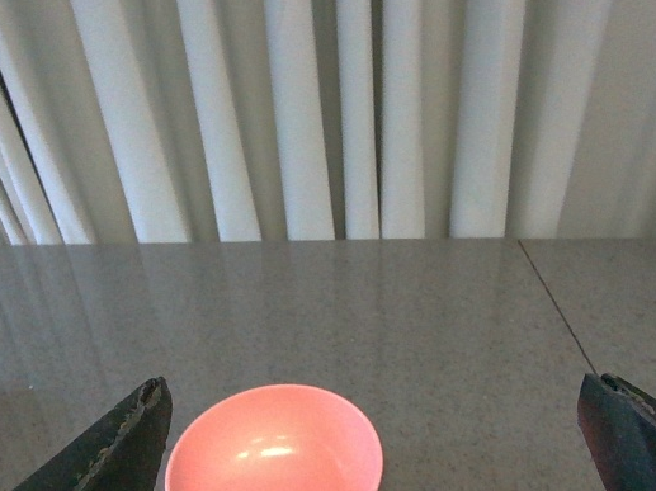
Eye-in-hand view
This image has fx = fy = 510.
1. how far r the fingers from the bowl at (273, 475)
About 29.8cm.
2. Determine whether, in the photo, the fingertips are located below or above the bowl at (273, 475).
Above.
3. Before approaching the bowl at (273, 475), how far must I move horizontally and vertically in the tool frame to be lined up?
4.1cm left, 24.2cm down.
